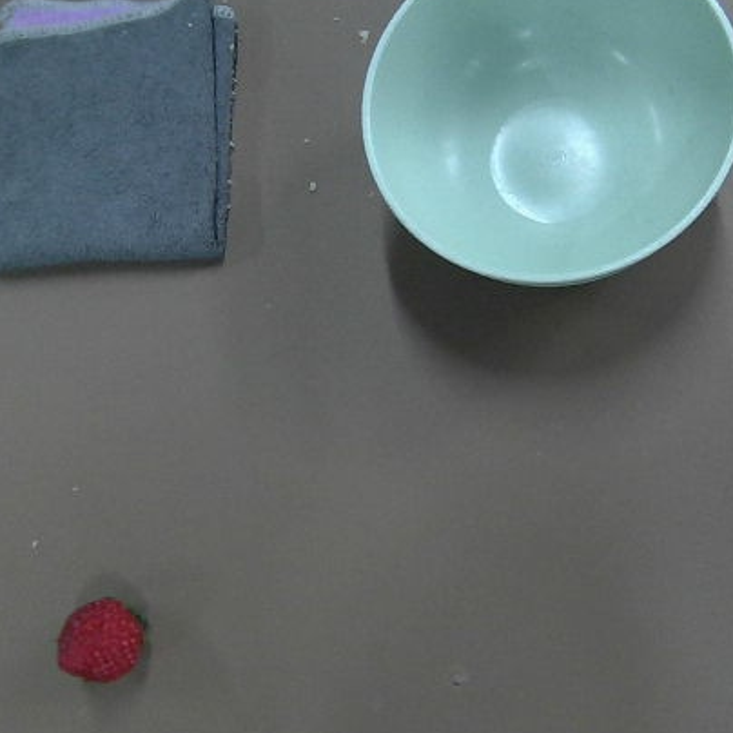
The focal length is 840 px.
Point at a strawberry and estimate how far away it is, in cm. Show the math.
Position in the image: (104, 639)
Opposite edges: (101, 597), (101, 683)
Apparent size = 683 - 597 = 86 px
Real size: about 3.2 cm
Distance from the camera = focal length * real size / apparent size = 840 * 3.2 / 86 = 31.3 cm
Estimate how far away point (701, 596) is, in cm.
31.3
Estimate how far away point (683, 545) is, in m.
0.32
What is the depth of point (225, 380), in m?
0.36
